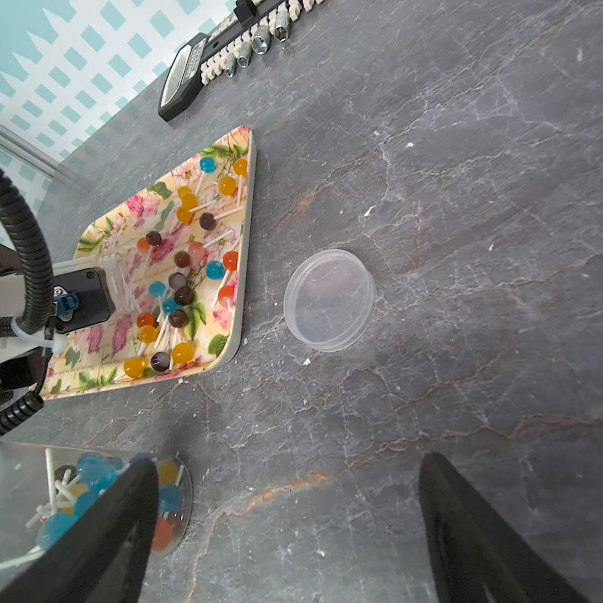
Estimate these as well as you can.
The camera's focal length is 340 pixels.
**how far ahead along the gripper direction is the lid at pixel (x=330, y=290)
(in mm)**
about 117 millimetres

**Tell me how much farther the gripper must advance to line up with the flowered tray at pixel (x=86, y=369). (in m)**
about 0.204 metres

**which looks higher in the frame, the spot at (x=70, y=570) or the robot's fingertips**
the robot's fingertips

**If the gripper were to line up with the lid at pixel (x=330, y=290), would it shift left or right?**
right

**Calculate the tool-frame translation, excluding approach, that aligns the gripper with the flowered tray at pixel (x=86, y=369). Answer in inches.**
7.8 inches to the left; 5.0 inches down

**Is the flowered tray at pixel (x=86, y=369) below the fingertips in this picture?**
no

